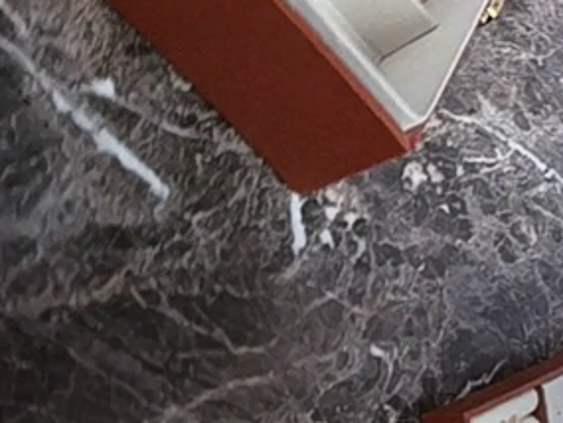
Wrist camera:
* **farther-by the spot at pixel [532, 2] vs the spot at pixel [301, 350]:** 18.5 centimeters.
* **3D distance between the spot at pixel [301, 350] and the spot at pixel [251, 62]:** 10.1 centimeters.
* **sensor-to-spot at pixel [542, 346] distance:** 33.2 centimeters.
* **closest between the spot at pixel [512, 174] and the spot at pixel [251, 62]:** The spot at pixel [251, 62].
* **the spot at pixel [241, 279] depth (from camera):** 23.0 centimeters.
